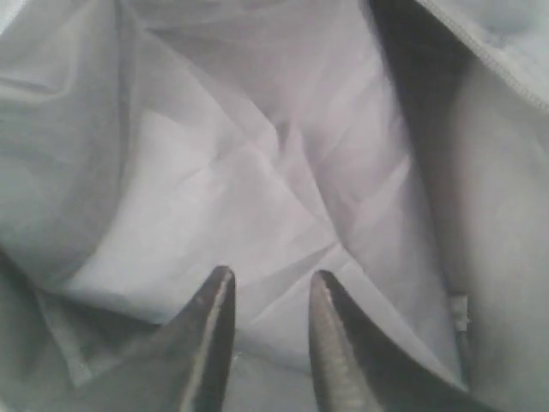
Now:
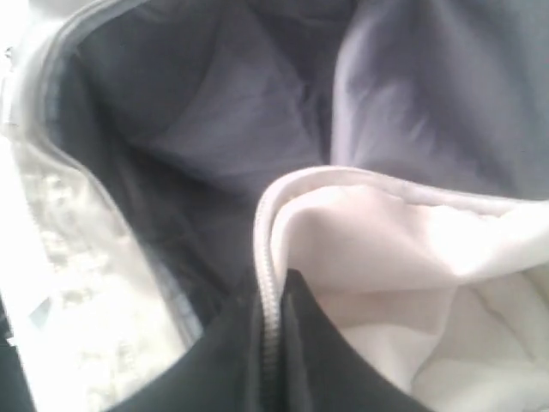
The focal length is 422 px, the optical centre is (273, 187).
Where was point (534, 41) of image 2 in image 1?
out of view
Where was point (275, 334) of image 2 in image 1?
moved
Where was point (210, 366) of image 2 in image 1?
on the gripper
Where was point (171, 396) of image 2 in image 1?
on the gripper
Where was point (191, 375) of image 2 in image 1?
on the gripper
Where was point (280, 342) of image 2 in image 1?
on the gripper
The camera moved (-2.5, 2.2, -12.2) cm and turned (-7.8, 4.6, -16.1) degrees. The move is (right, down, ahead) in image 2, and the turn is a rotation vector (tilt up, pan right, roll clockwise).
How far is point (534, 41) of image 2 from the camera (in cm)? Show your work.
Match in image 1: out of view, so can't triangulate
Estimated depth ≈ 26.1 cm
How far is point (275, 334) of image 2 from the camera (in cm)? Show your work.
Match in image 1: it moved, so can't triangulate
Estimated depth ≈ 9.7 cm
